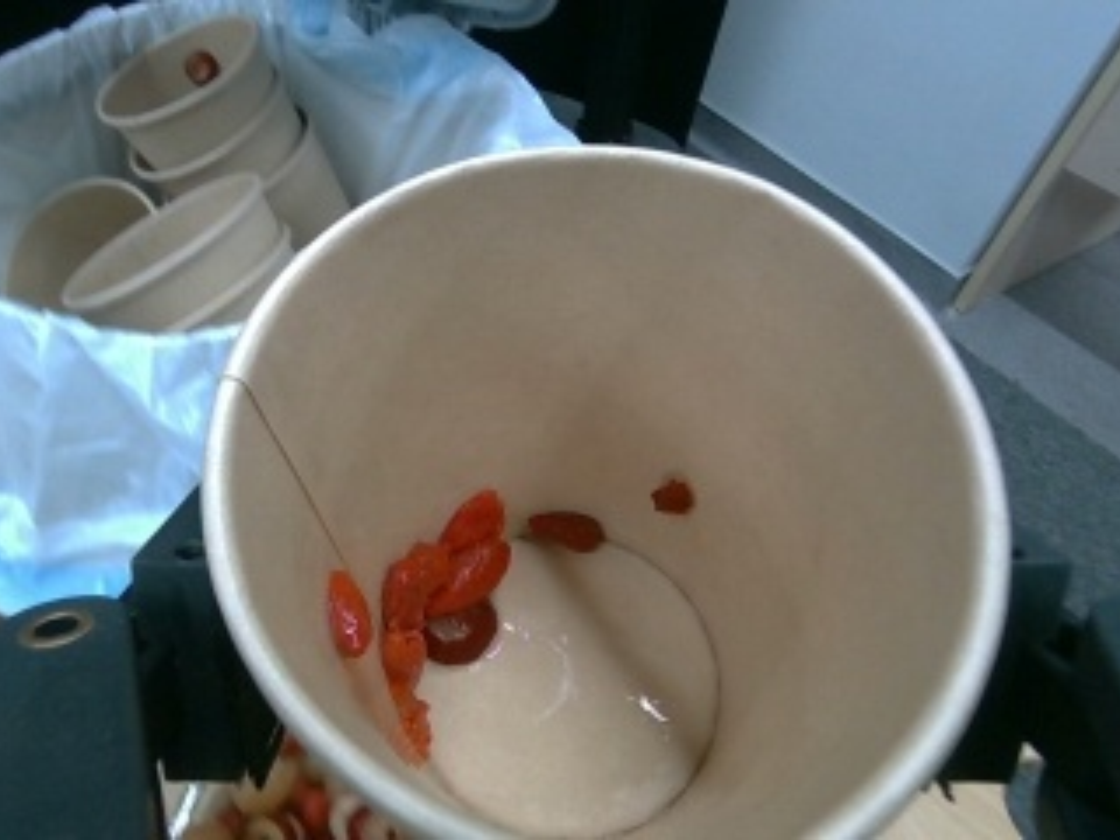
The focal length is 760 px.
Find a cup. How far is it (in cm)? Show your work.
Position in the image: (173, 113)
Opposite edges: (125, 132), (263, 49)
Size in pixels = √((263 - 125)² + (132 - 49)²) = 161 px
Real size ≈ 6.0 cm
Depth = focal length · real size / size in pixels = 760 · 6.0 / 161 = 28.3 cm
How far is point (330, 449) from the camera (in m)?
0.09
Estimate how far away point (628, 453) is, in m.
0.14
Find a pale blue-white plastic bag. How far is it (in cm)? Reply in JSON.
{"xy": [15, 418], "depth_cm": 20.9}
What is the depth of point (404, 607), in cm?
12.7
